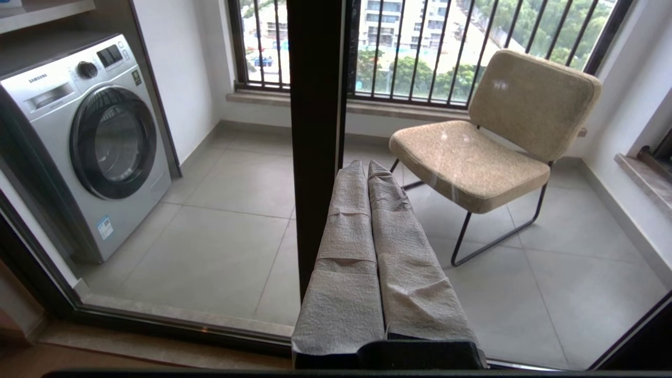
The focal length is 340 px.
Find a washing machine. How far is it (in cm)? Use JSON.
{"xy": [71, 79], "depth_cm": 117.0}
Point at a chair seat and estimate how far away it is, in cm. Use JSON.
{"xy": [481, 175], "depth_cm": 142.1}
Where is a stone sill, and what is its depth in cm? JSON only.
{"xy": [654, 185], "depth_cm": 159.1}
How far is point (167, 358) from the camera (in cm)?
115.5
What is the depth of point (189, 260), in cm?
152.1
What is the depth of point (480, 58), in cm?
198.9
